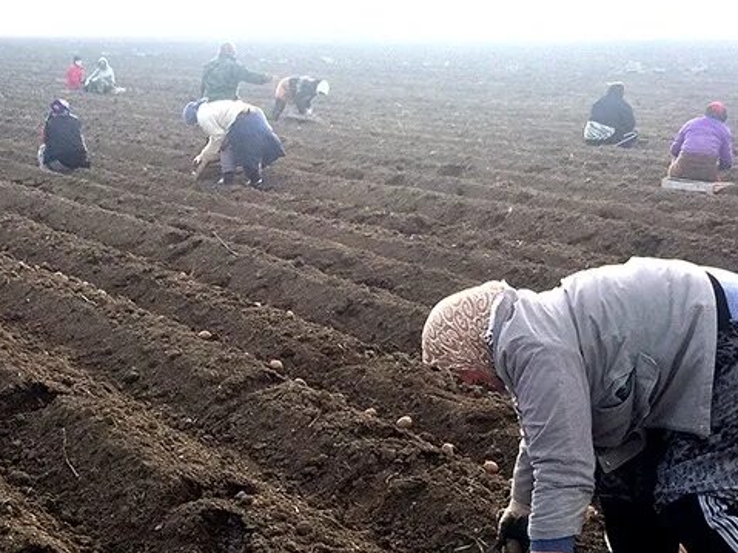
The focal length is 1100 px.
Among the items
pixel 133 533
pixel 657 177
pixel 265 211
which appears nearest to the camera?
pixel 133 533

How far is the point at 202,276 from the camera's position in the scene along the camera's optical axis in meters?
8.85

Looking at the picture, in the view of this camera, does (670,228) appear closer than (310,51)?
Yes

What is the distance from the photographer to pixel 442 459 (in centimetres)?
534

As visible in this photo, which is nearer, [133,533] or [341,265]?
[133,533]

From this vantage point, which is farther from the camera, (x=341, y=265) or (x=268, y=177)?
(x=268, y=177)

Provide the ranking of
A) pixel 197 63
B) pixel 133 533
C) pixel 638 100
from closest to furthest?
pixel 133 533
pixel 638 100
pixel 197 63

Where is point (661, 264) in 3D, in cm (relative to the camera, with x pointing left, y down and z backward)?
(-93, -4, -366)

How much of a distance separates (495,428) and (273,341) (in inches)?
73.2

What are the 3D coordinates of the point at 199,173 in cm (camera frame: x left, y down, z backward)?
(200, -122, -1285)

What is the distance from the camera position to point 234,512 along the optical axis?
473 centimetres

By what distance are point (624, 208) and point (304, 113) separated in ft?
31.4

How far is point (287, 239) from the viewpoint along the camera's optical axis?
9.80 metres

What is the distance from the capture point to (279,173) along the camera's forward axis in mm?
13643

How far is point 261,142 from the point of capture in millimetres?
12770

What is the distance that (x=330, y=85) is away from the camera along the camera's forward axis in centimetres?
3029

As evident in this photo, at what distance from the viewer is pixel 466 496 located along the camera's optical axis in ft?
16.2

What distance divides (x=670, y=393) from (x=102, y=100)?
21.2 m

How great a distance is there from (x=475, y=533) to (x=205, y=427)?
69.4 inches

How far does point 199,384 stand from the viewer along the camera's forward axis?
629 cm

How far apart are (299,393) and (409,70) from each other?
1350 inches

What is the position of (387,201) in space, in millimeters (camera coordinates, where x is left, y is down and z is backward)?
(-188, -812, -11947)

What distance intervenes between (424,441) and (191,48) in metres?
54.8
